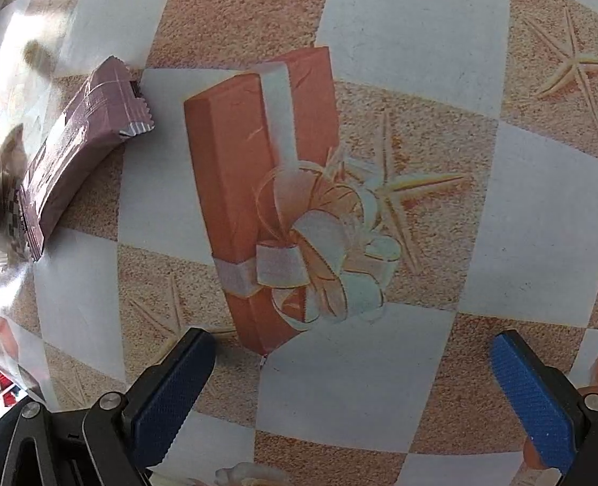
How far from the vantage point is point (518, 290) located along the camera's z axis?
10.7 cm

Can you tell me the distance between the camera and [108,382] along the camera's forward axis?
0.143m

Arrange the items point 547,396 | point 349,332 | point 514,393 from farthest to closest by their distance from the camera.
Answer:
point 349,332, point 514,393, point 547,396

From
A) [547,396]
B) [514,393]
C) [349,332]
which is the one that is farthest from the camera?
[349,332]

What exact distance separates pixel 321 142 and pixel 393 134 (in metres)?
0.024

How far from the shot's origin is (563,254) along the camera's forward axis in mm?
98

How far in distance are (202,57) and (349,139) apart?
6.3 cm

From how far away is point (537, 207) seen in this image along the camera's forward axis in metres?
0.098

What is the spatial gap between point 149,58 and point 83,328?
0.422ft

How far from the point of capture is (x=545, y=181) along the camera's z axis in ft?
0.312

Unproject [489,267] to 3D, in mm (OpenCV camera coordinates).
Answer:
(70, 10, 108)

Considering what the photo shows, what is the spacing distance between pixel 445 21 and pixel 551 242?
93mm

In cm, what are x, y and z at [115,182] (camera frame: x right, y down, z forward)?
(-7.7, -2.4, 12.0)

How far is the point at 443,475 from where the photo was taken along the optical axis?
12.9 centimetres

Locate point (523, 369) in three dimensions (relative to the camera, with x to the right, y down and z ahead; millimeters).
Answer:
(69, 41, 81)

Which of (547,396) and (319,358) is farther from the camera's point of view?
(319,358)

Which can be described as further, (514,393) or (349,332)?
(349,332)

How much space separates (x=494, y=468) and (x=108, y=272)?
0.703ft

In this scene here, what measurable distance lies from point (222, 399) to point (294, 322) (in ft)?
0.176

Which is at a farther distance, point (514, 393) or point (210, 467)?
point (210, 467)

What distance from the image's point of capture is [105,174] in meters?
0.120

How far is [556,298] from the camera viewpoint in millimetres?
103

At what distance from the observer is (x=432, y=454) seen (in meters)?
0.127
